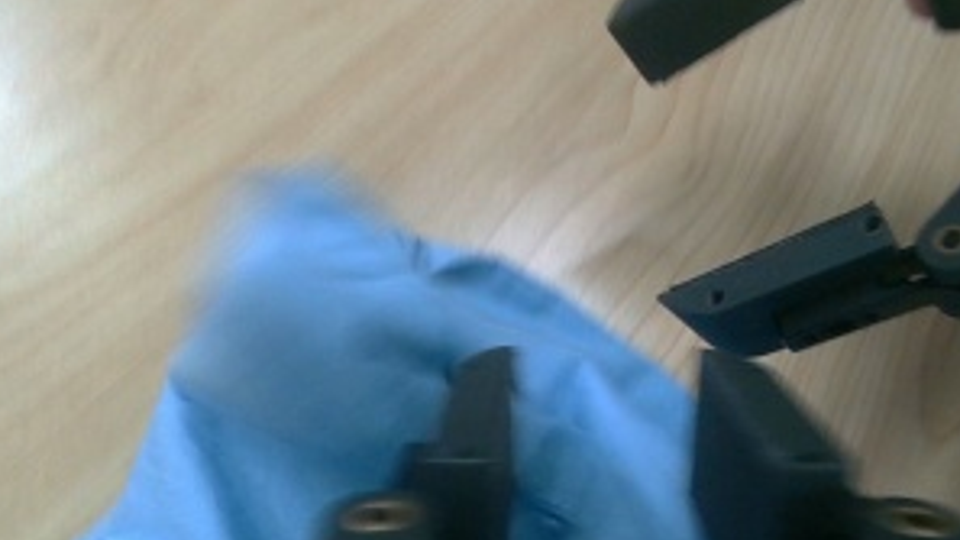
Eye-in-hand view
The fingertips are 6 centimetres off the table.
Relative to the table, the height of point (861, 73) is 0 centimetres.
